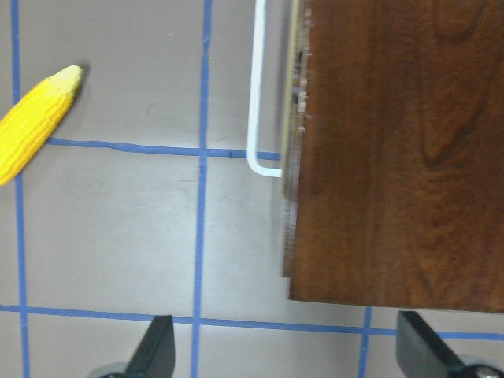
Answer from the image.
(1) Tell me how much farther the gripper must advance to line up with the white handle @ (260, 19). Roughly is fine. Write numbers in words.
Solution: Thirty-two centimetres
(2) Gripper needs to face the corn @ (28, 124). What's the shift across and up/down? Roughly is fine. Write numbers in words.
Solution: Twenty-eight centimetres left; eleven centimetres up
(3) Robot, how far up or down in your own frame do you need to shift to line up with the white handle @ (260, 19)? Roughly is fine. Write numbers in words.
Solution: Twenty-four centimetres up
